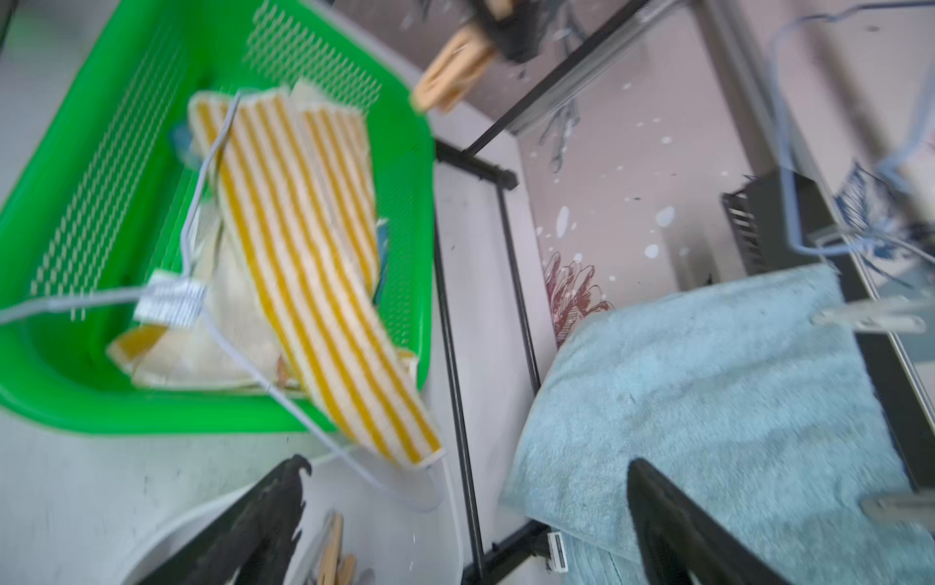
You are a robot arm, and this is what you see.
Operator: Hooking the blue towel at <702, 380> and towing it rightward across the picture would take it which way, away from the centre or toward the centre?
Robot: away from the centre
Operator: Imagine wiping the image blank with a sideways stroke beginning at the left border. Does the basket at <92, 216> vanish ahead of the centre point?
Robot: yes
